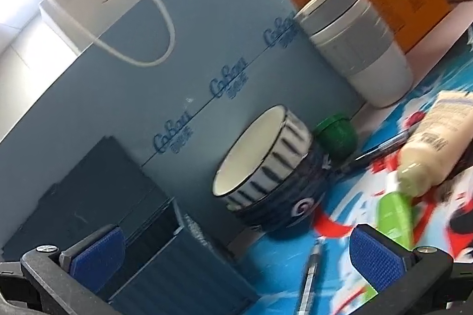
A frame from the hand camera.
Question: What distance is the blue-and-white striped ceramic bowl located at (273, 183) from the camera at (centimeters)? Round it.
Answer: 32 centimeters

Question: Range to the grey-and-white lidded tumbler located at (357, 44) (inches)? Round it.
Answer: 14 inches

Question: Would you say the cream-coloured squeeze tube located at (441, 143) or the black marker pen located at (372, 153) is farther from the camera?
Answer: the black marker pen

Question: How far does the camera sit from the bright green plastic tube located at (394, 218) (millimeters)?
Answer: 224 millimeters

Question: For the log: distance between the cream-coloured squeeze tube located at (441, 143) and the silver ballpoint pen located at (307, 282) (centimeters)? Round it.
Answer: 14 centimeters

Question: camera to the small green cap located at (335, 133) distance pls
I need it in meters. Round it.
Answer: 0.37 meters

